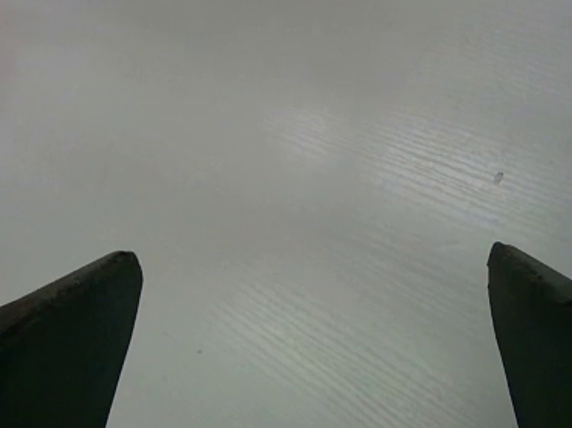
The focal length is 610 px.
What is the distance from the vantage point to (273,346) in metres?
0.343

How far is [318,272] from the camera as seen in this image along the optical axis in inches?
13.14

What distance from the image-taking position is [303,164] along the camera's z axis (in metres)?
0.349

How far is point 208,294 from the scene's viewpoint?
37.3 centimetres

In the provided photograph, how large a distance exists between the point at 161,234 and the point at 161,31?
0.146 meters

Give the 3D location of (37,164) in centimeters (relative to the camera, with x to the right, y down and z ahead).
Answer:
(-19.3, -3.9, 48.4)

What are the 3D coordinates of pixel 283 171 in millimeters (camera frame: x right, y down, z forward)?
(-1, -25, 356)

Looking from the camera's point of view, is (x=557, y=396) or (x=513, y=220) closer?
(x=557, y=396)

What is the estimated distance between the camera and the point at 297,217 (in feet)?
1.137

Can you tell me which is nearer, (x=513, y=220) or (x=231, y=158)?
(x=513, y=220)

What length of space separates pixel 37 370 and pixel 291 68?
28.9 cm

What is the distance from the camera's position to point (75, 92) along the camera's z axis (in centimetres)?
47.3

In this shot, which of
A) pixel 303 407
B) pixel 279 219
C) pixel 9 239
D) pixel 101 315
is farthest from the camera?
pixel 9 239

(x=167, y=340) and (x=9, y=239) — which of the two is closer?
(x=167, y=340)

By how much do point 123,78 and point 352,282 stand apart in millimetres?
239

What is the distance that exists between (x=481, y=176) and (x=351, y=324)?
4.01 inches

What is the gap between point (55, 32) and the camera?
0.500 metres

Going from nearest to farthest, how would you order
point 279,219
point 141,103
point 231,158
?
point 279,219 → point 231,158 → point 141,103

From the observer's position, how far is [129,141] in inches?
16.97

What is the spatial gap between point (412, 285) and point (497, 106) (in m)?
0.099

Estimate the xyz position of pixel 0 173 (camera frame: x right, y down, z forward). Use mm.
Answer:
(-232, -34, 509)

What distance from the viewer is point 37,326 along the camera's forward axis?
0.102m

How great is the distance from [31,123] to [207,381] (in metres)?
0.268
